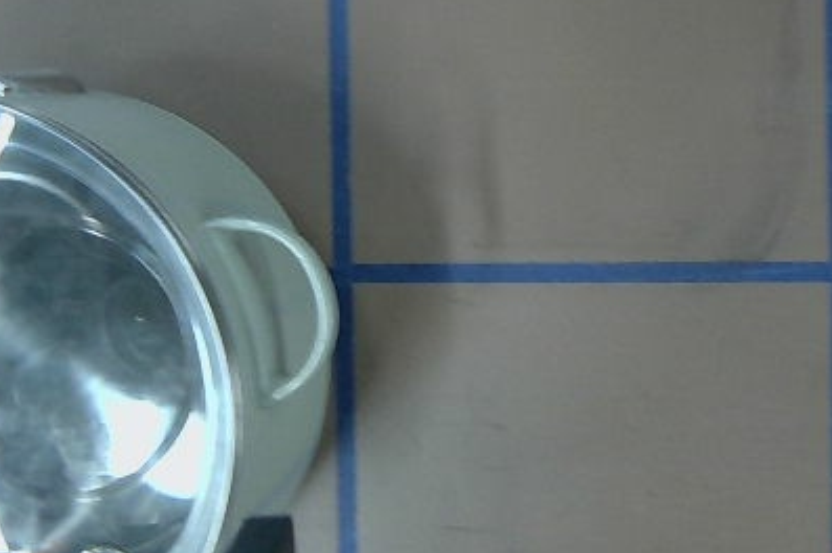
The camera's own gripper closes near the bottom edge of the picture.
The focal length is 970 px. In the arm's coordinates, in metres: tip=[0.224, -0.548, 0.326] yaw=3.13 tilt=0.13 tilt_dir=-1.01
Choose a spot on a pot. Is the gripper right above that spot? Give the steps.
Pot: at (84, 313)
Going straight down, the gripper lands at: (585, 298)
Offset right in the picture ~ -0.236 m
Offset up in the picture ~ 0.000 m
Picture right, in the arm's axes = (cos(yaw), sin(yaw)) = (cos(3.13), sin(3.13)) = (-1.000, 0.012)
Picture up, in the arm's axes = (-sin(yaw), cos(yaw)) = (-0.012, -1.000)
Move = offset right * picture right + offset up * picture up = -0.236 * (-1.000, 0.012) + 0.000 * (-0.012, -1.000) = (0.236, -0.003) m
Goal = tip + move = (0.224, -0.548) + (0.236, -0.003) = (0.460, -0.551) m
Distance to move = sqrt(0.236**2 + (-0.003)**2) = 0.236 m
Lined up (within 0.02 m)? 0.236 >= 0.02, so no
